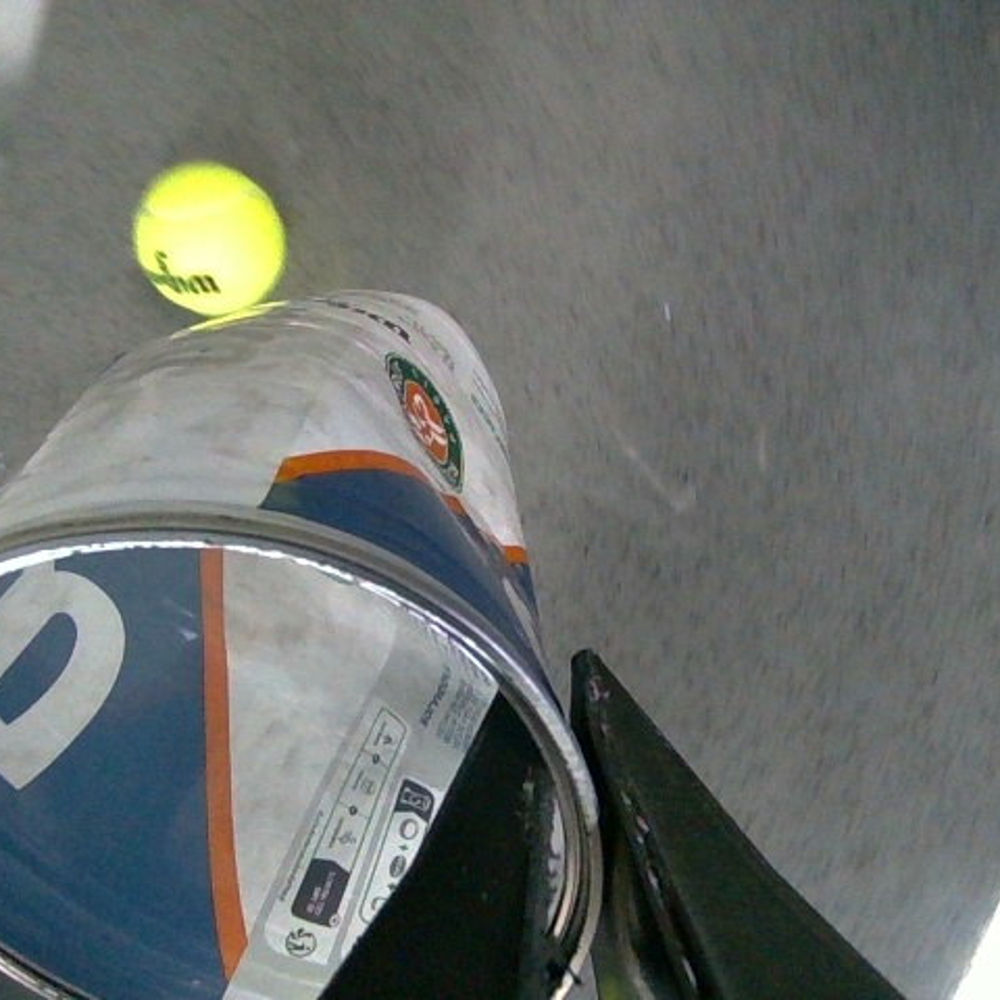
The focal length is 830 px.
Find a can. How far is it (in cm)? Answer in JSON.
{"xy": [161, 728], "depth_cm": 12.1}
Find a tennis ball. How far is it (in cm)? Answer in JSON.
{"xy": [211, 251], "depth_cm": 38.0}
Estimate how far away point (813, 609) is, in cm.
36.0
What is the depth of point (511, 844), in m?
0.069
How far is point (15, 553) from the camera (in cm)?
6.9
